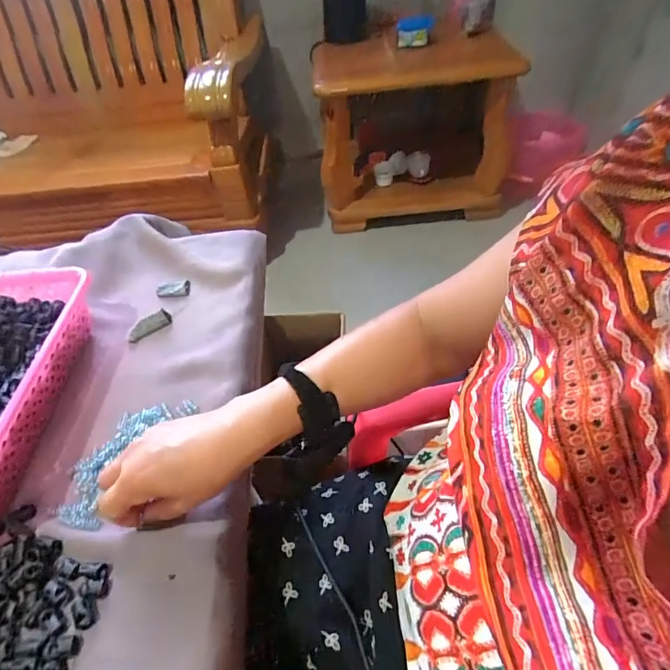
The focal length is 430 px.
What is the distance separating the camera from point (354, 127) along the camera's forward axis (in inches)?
58.58

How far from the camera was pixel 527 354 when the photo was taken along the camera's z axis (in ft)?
0.92

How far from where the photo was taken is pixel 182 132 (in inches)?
62.00

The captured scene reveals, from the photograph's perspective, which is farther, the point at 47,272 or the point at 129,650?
the point at 47,272

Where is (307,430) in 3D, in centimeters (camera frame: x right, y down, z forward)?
(-2.7, 9.4, 42.7)

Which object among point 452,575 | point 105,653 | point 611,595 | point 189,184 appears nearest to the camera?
point 611,595

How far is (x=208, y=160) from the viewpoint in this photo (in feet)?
5.46

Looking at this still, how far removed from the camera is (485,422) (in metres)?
0.26

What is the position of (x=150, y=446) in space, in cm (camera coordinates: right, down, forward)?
(-14.4, 8.7, 34.0)

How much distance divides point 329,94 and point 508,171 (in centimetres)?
68.1

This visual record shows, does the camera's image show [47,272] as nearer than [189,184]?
Yes

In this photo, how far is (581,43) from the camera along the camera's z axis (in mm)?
1237

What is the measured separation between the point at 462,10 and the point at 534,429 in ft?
4.82

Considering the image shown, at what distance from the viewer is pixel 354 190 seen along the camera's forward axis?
1774mm

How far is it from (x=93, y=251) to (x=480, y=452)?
612 mm

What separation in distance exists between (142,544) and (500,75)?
4.977ft

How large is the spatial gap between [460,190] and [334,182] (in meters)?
0.48

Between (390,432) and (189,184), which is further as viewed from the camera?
(189,184)

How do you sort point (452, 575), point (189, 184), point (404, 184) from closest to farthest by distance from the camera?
point (452, 575), point (189, 184), point (404, 184)

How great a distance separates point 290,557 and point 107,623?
16.6cm

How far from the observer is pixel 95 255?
0.63 meters

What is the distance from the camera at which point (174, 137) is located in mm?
1594

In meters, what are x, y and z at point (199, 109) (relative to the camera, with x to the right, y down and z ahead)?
(-0.375, -0.621, 1.198)
